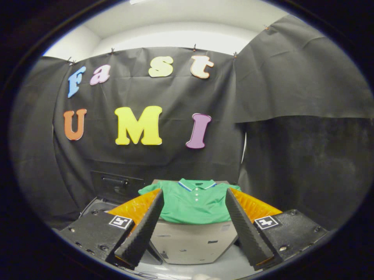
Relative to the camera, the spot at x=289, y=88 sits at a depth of 0.365m.
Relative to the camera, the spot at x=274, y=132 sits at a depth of 0.567m.
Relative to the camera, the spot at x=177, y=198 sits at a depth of 0.380m.
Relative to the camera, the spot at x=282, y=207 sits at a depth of 0.429m.
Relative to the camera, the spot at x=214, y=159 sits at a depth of 0.920m.
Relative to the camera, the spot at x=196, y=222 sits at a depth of 0.283m.
